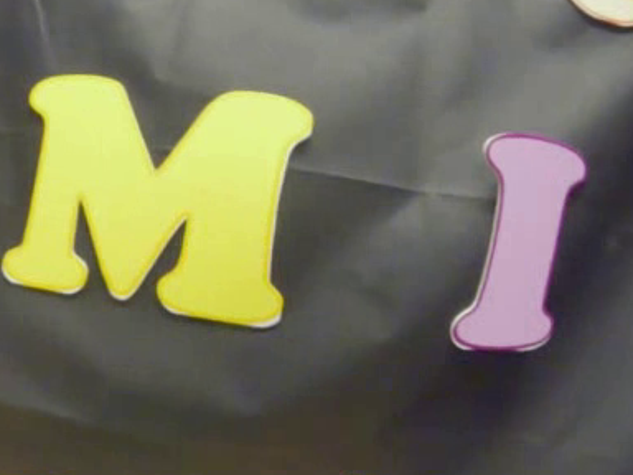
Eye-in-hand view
The camera sees the point at 515,264 at a depth of 0.653 m.
The camera sees the point at 241,409 at a depth of 0.609 m.
The camera sees the point at 559,73 at a depth of 0.687 m.
The camera sees the point at 492,281 at a depth of 0.649 m.
